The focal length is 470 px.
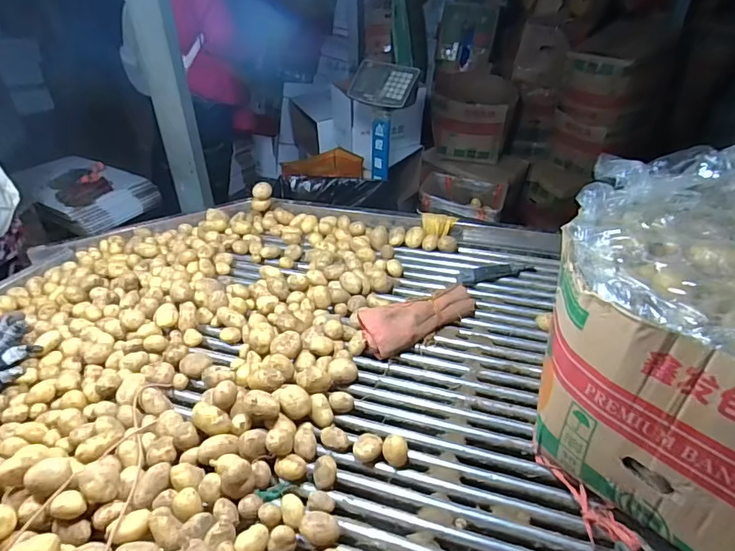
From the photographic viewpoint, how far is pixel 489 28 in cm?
237.3

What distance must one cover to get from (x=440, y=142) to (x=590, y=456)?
1.846 meters

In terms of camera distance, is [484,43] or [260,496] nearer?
[260,496]

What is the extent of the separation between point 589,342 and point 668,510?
0.615 feet

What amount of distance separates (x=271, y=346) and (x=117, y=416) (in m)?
0.251

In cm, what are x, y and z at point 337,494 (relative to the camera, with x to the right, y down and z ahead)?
(-4.0, 28.9, 61.5)

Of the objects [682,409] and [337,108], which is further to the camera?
[337,108]

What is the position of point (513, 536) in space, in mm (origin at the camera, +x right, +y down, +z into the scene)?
(177, 317, 566)

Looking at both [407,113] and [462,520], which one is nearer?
[462,520]

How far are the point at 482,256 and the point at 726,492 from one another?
69.9 centimetres

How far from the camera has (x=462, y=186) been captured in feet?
6.107

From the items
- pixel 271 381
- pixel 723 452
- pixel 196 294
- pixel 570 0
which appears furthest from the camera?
pixel 570 0

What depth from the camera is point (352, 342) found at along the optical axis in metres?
0.832

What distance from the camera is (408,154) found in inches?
94.01

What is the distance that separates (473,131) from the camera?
207.5 centimetres

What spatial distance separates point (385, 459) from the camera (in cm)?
65.0

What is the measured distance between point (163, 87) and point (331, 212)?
1.959 ft

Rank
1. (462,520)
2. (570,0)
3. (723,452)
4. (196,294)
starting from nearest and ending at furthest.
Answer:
(723,452) < (462,520) < (196,294) < (570,0)

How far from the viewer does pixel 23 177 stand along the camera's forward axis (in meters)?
2.127

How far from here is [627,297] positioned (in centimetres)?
54.6

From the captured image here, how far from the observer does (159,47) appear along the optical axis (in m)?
1.213

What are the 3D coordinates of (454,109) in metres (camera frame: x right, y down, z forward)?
(0.398, -0.760, 2.130)

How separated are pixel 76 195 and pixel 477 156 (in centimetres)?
180.9
